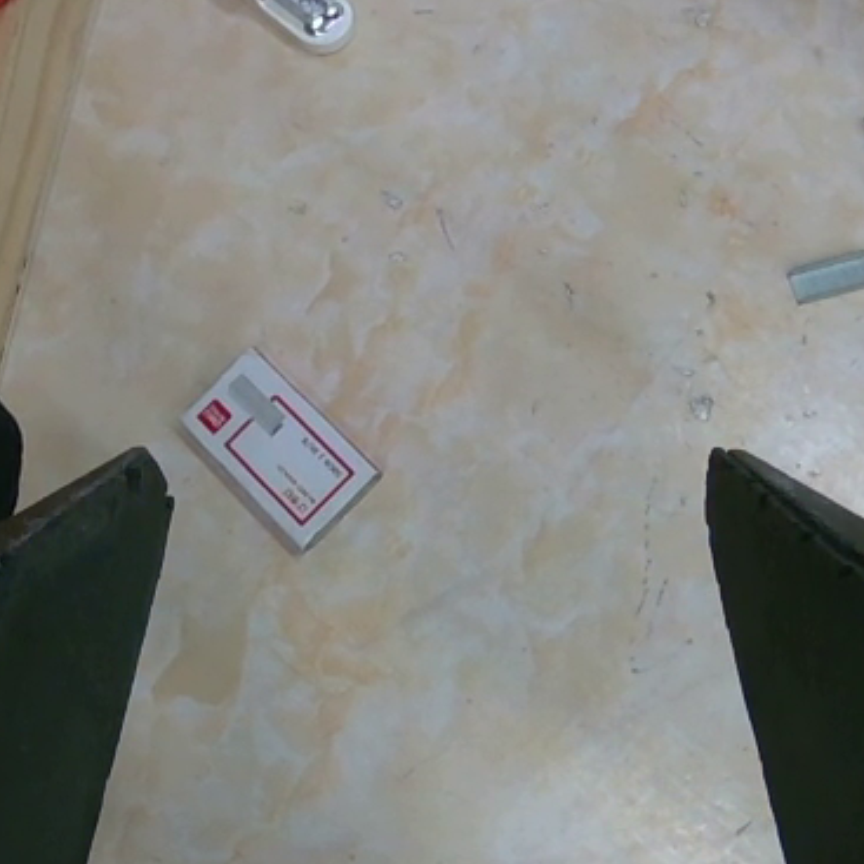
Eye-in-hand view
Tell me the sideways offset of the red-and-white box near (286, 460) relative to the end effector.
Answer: 5.4 centimeters to the left
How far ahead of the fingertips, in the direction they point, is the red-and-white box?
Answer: 10.3 centimeters
